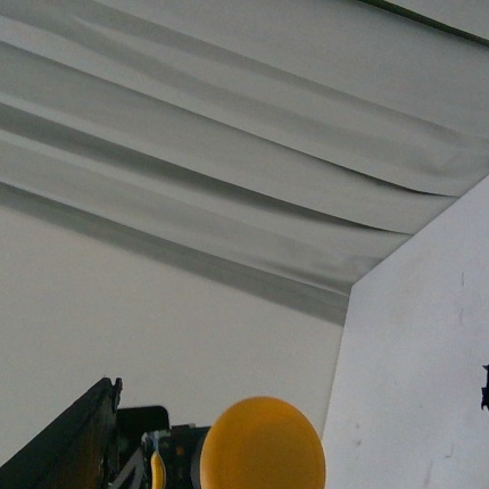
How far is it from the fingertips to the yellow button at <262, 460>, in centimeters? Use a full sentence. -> Distance from the claw tips to the yellow button at <262, 460> is estimated at 2.8 centimeters.
